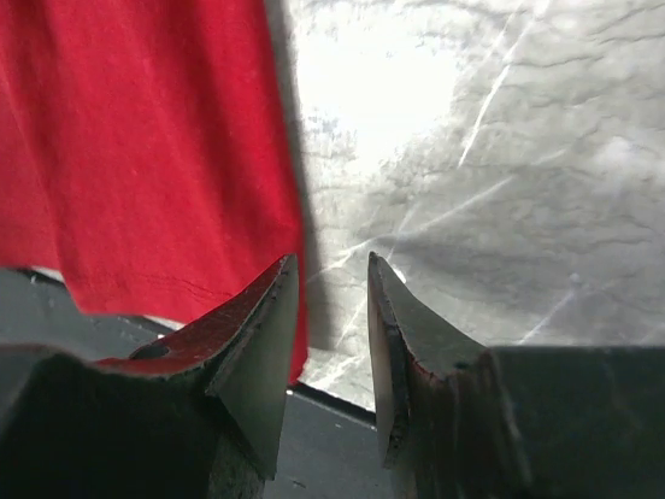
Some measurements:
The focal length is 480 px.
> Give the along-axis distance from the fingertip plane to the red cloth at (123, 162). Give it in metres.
0.057 metres
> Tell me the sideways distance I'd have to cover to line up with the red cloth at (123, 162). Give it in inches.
3.5 inches left
